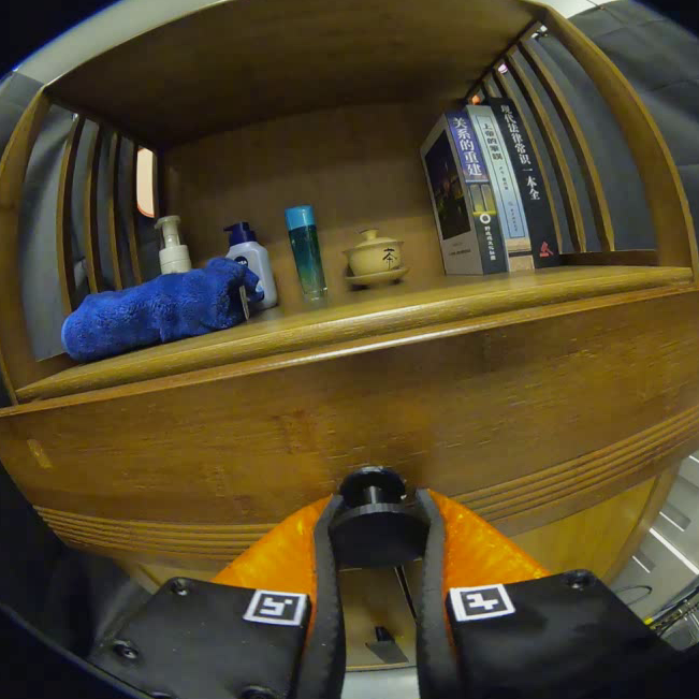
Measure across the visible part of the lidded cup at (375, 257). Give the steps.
Actual size ≈ 7.1 cm
Edges: (347, 261), (401, 254)
Size in pixels = √((401 - 347)² + (261 - 254)²) = 54 px
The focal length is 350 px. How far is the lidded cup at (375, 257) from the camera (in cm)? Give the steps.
Distance from the camera = focal length · actual size / size in pixels = 350 · 7.1 / 54 = 46.0 cm
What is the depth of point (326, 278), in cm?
51.0
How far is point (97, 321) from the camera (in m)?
0.213
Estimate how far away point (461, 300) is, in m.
0.171
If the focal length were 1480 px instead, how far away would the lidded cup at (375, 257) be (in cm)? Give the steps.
Distance from the camera = focal length · actual size / size in pixels = 1480 · 7.1 / 54 = 194.6 cm
